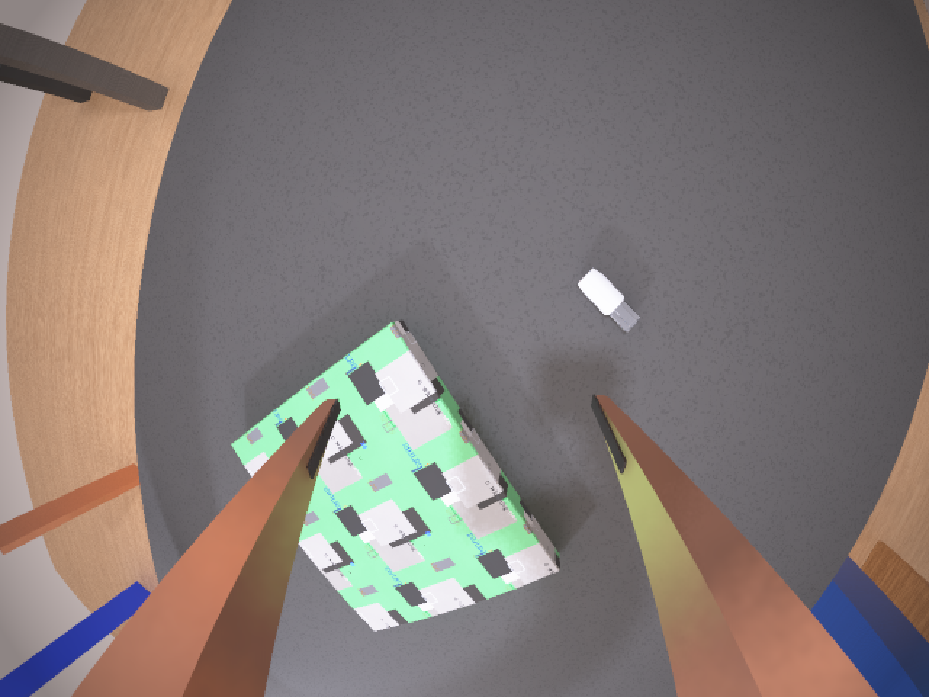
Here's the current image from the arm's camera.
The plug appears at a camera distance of 212 mm.
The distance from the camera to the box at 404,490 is 242 mm.
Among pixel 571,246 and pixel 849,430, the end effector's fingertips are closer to pixel 571,246.
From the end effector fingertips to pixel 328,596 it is 309 mm.
